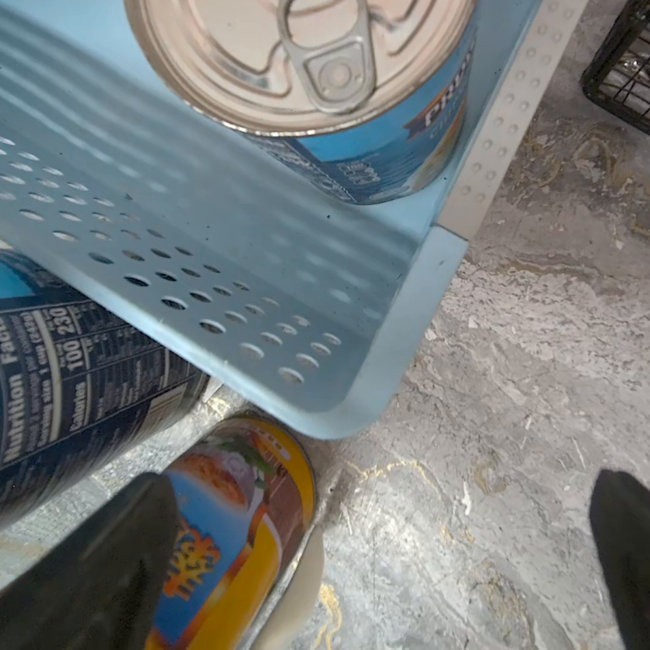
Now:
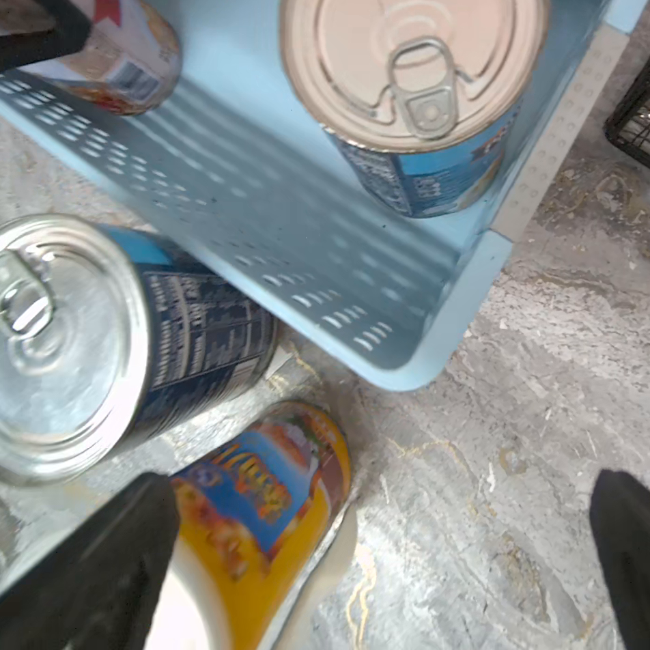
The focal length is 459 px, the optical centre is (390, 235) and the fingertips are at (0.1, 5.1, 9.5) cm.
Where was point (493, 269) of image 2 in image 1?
[444, 273]
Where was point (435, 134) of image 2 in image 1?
[345, 106]
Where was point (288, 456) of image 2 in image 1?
[220, 496]
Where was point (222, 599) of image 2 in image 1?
out of view
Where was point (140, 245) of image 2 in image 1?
out of view
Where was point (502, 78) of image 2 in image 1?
[434, 21]
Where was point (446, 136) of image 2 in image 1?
[361, 108]
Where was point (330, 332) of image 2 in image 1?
[242, 368]
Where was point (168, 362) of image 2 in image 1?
[26, 427]
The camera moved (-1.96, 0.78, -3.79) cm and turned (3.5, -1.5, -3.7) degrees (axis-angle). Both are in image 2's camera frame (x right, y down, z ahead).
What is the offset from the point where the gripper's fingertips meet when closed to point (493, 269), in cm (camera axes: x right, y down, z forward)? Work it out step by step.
In image 1: (444, 273)
Lens distortion: small
With the camera's turn undone = (444, 273) rotated by (-3.5, 1.5, 3.7) degrees = (453, 305)
Shift in x = 453 - 493 = -40 px
Pixels from centre = 453 - 390 = 63 px
Depth = (focal length · move right - pixels from centre · move ahead) / shift = (459 · (-1.96) - 63 · (-3.79)) / (-40) = (-899.64 - (-238.77)) / (-40) = -660.87 / (-40) = 16.5 cm
Right of the camera = (x - centre x) · depth / focal length = (493 - 390) · 16.5 / 459 = 3.7 cm
Down from the camera = (y - centre y) · depth / focal length = (269 - 235) · 16.5 / 459 = 1.2 cm
Offset = (right, down, depth) - fingertips = (3.7, 1.2, 16.5) - (0.1, 5.1, 9.5) = (3.6, -3.9, 7.0) cm
If I closed now, would that point be between the fingertips? no
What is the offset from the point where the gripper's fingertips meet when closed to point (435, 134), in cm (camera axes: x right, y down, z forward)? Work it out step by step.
In image 1: (345, 106)
Lens distortion: small
With the camera's turn undone = (345, 106) rotated by (-3.5, 1.5, 3.7) degrees = (365, 134)
Shift in x = 365 - 435 = -70 px
Pixels from centre = 365 - 390 = -25 px
Depth = (focal length · move right - pixels from centre · move ahead) / shift = (459 · (-1.96) - (-25) · (-3.79)) / (-70) = (-899.64 - 94.75) / (-70) = -994.39 / (-70) = 14.2 cm
Right of the camera ≈ 1.4 cm
Down from the camera ≈ -2.9 cm
Offset = (right, down, depth) - fingertips = (1.4, -2.9, 14.2) - (0.1, 5.1, 9.5) = (1.3, -8.0, 4.7) cm
If I closed now, would that point be between the fingertips? no
